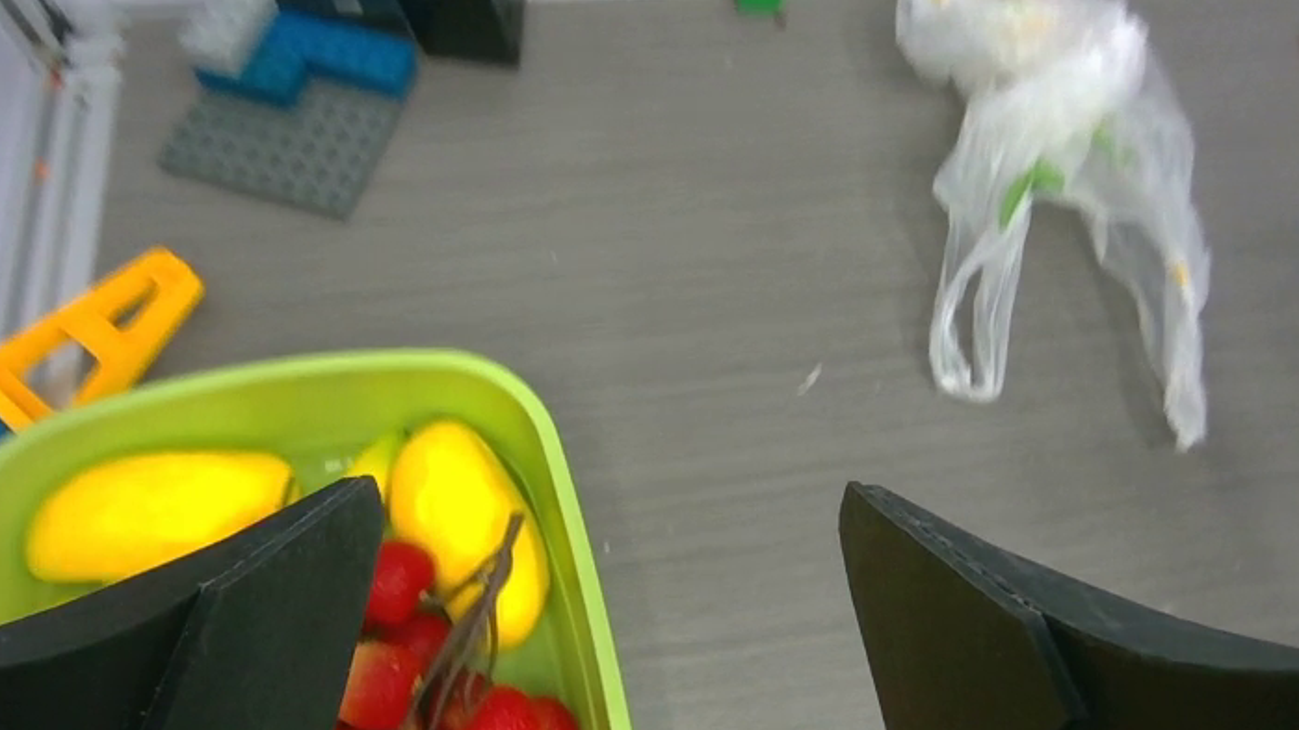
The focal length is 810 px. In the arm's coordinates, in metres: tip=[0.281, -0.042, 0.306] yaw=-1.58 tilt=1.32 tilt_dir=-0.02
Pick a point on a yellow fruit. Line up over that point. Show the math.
Yellow fruit: pixel (456, 496)
Where the gripper would land: (584, 657)
Error right in the picture ≈ -0.064 m
Error up in the picture ≈ 0.075 m
Picture right, in the arm's axes = (cos(yaw), sin(yaw)) = (cos(-1.58), sin(-1.58)) = (-0.009, -1.000)
Picture up, in the arm's axes = (-sin(yaw), cos(yaw)) = (1.000, -0.009)
Move = error right * picture right + error up * picture up = -0.064 * (-0.009, -1.000) + 0.075 * (1.000, -0.009) = (0.076, 0.063) m
New position = tip + move = (0.281, -0.042) + (0.076, 0.063) = (0.357, 0.021) m
Length of the move = sqrt(0.076^2 + 0.063^2) = 0.099 m
Lined up already (within 0.02 m)? 0.099 >= 0.02, so no
